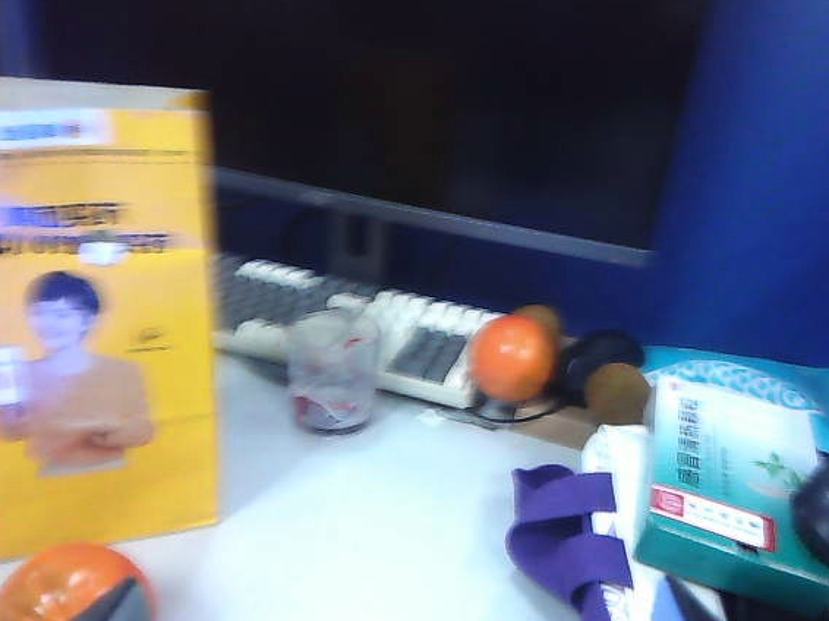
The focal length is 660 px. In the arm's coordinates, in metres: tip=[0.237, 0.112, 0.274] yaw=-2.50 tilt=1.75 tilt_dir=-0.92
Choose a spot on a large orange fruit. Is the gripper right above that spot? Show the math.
Large orange fruit: pixel (53, 601)
Where the gripper would land: below the picture
Error right in the picture ≈ -0.172 m
Error up in the picture ≈ 0.169 m
Picture right, in the arm's axes = (cos(yaw), sin(yaw)) = (cos(-2.50), sin(-2.50)) = (-0.801, -0.598)
Picture up, in the arm's axes = (-sin(yaw), cos(yaw)) = (0.598, -0.801)
Move = error right × picture right + error up × picture up = -0.172 × (-0.801, -0.598) + 0.169 × (0.598, -0.801) = (0.239, -0.033) m
Goal = tip + move = (0.237, 0.112) + (0.239, -0.033) = (0.476, 0.079) m
Length of the move = √(0.239² + (-0.033)²) = 0.241 m
Lined up (within 0.02 m)? 0.241 ≥ 0.02, so no
